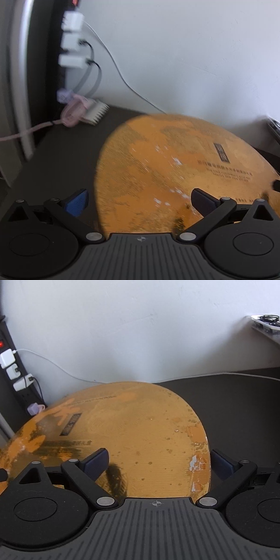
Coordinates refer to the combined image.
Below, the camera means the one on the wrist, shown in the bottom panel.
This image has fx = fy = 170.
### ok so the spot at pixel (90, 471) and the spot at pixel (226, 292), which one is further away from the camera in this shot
the spot at pixel (226, 292)

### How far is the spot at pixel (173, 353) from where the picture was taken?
around 38.6 cm

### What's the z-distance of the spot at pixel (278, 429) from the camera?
around 22.2 cm

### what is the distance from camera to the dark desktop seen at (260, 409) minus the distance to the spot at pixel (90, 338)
around -13.3 cm

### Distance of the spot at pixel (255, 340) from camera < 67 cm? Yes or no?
yes

